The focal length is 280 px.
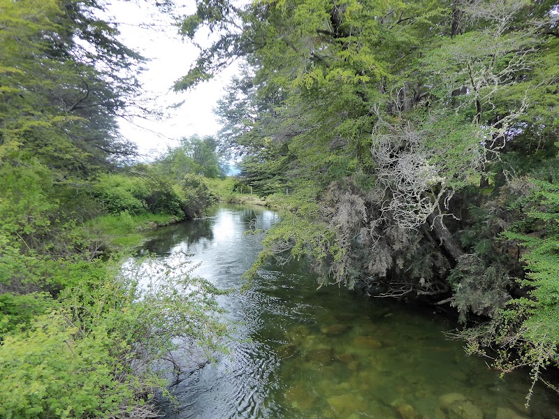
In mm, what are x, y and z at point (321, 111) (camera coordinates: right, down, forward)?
(1054, -2447, 7023)

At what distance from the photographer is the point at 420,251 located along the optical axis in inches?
270

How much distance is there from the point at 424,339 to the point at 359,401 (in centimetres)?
261

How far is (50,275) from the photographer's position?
476cm

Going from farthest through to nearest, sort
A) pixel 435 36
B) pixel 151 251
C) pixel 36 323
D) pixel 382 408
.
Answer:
pixel 151 251 > pixel 435 36 > pixel 382 408 > pixel 36 323

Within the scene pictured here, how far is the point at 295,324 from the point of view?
22.3 ft

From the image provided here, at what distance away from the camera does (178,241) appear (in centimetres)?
1450

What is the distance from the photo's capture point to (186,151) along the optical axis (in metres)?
40.4

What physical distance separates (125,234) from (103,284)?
10173mm

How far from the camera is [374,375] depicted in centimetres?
508

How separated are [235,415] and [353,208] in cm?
437

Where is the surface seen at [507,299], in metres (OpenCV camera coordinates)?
(4.15, 1.63, 5.12)

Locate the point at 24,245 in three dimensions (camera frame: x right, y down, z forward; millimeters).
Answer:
(-4730, 667, 5219)

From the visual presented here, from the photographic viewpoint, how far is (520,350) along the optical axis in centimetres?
479

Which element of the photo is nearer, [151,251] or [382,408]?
[382,408]

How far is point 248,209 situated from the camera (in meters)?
28.0

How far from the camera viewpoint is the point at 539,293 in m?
3.78

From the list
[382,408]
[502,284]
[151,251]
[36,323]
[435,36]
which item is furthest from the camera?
[151,251]

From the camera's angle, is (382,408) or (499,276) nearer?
(382,408)

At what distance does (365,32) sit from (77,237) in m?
7.45

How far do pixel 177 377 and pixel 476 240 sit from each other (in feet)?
21.0

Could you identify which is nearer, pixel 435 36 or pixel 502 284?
pixel 502 284

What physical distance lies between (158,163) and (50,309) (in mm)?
8111
